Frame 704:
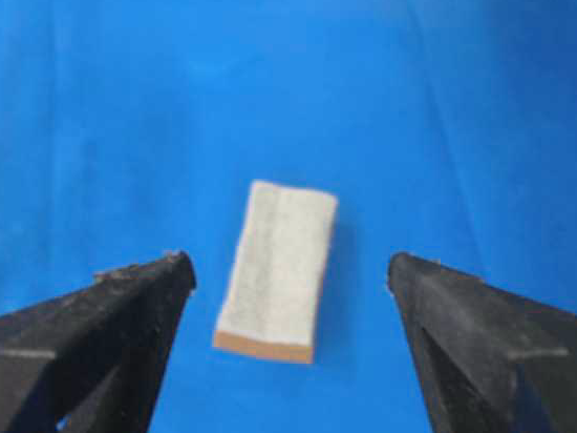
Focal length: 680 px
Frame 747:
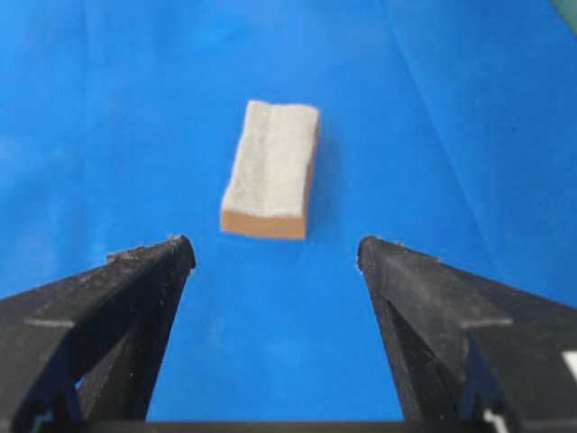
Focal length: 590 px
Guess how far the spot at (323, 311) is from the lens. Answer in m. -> 0.377m.
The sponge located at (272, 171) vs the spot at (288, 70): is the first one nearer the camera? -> Yes.
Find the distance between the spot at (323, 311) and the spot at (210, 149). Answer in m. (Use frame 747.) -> 0.168m.
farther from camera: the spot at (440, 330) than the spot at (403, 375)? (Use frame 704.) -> No.
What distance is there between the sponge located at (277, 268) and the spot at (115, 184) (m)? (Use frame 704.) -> 0.140m.
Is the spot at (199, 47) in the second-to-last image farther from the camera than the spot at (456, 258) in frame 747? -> Yes.
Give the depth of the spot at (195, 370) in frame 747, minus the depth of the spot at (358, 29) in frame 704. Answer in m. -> -0.209m.
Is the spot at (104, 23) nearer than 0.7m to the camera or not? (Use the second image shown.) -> Yes.
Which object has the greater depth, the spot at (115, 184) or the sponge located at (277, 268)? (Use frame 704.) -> The spot at (115, 184).
